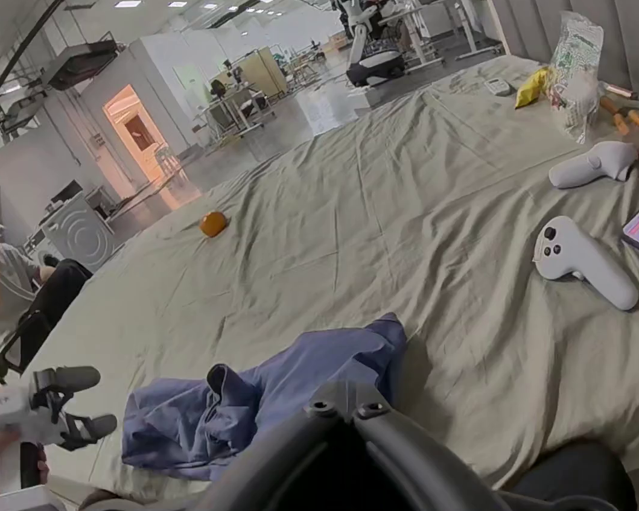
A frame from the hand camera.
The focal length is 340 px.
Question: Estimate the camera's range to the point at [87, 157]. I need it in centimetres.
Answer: 644.8

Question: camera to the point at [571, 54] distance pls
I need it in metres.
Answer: 0.385

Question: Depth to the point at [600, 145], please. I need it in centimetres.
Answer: 33.4

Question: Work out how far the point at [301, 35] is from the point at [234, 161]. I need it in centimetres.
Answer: 377.3

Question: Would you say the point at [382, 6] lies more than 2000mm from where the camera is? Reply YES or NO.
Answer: YES.

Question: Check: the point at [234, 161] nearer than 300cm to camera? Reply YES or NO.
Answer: NO.

